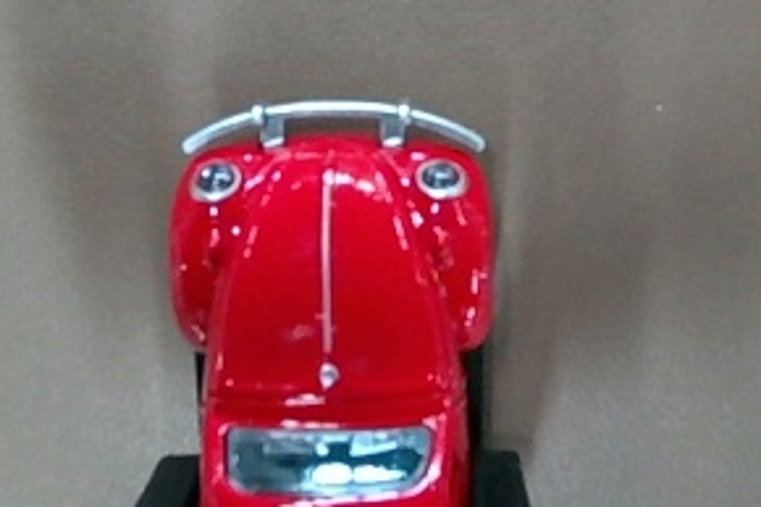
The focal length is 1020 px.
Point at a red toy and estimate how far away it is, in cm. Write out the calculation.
Position in the image: (329, 229)
Opposite edges: (203, 422), (468, 422)
Size in pixels = 468 - 203 = 265 px
Real size ≈ 3.5 cm
Distance from the camera = focal length * real size / size in pixels = 1020 * 3.5 / 265 = 13.5 cm
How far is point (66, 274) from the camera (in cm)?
15.7
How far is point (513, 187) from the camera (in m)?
0.153
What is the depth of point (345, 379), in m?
0.130
